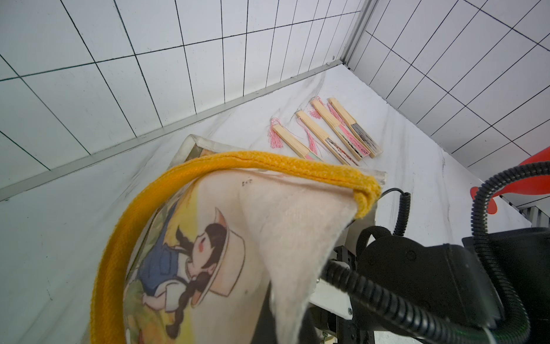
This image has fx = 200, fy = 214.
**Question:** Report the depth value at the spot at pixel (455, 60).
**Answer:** 52.5 centimetres

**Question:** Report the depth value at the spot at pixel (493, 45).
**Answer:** 46.1 centimetres

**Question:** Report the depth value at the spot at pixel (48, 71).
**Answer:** 27.0 centimetres

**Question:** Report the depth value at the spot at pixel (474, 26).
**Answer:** 47.1 centimetres

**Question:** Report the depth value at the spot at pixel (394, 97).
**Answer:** 68.3 centimetres

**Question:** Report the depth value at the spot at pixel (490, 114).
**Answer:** 51.7 centimetres

